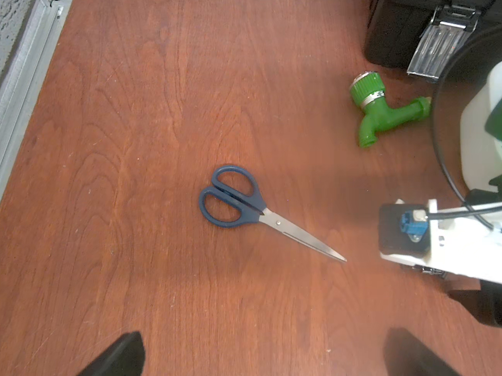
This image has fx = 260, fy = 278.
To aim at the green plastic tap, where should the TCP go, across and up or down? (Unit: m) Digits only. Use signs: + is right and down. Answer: (0.141, -0.022)
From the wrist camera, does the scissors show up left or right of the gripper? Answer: left
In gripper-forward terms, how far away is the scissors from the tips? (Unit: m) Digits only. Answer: 0.183
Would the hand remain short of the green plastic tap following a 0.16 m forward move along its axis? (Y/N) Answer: Y
